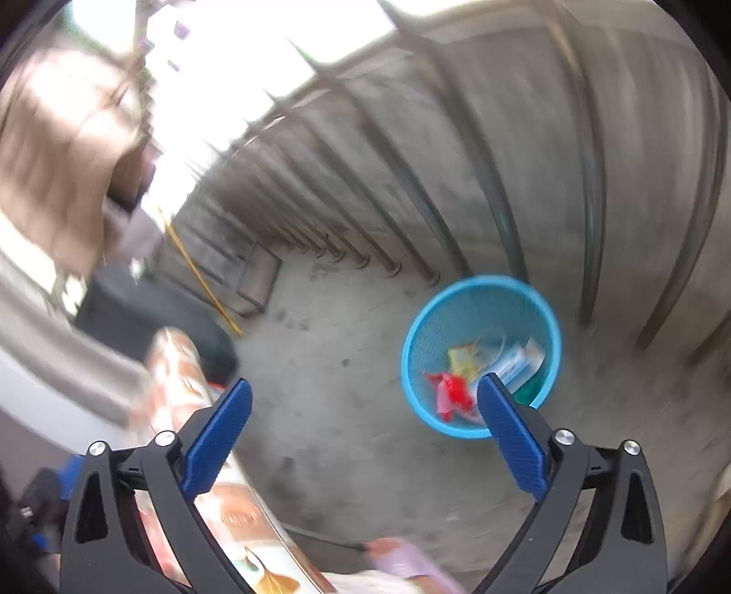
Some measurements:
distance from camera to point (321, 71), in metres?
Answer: 0.295
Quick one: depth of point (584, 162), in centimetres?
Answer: 21.1
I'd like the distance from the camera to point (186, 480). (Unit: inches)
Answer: 2.1
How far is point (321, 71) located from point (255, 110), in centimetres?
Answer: 40.1
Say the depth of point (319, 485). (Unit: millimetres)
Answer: 645
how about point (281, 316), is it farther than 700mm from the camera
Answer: yes
